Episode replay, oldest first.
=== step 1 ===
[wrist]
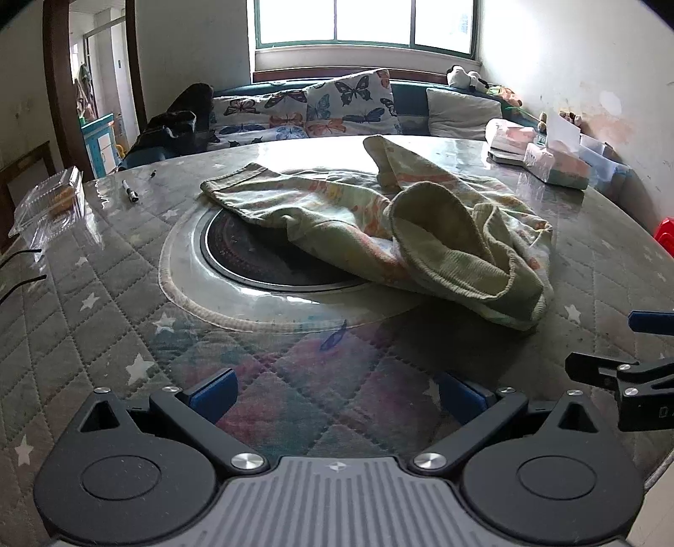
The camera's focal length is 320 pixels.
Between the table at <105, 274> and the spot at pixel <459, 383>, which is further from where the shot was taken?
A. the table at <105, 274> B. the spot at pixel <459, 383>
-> A
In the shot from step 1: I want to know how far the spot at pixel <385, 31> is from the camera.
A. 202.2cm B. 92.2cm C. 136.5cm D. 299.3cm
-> A
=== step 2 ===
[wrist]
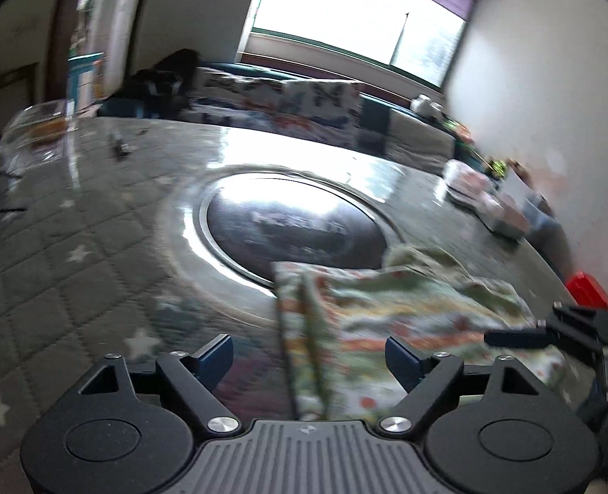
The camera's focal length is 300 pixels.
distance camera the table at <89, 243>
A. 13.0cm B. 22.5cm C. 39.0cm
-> B
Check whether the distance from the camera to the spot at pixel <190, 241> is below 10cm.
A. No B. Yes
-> A
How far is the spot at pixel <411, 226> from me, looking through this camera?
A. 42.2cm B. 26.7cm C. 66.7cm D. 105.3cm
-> A
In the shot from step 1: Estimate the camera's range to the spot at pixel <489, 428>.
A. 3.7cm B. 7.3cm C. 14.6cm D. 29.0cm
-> B
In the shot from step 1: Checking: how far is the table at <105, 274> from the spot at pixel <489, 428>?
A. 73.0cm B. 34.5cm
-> B
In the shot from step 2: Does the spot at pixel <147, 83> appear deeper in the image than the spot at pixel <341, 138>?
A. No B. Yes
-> A
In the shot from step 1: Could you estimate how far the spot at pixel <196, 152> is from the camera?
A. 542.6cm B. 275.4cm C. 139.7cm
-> C
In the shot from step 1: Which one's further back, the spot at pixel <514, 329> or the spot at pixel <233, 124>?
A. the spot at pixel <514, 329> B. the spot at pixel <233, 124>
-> B
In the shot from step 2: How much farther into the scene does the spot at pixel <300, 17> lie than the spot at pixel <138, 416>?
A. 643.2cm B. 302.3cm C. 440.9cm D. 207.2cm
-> D
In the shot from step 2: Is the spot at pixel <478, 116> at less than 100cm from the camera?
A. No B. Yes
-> A
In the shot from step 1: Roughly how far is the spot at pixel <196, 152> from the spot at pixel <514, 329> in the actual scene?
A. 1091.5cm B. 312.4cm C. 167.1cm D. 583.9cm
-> C
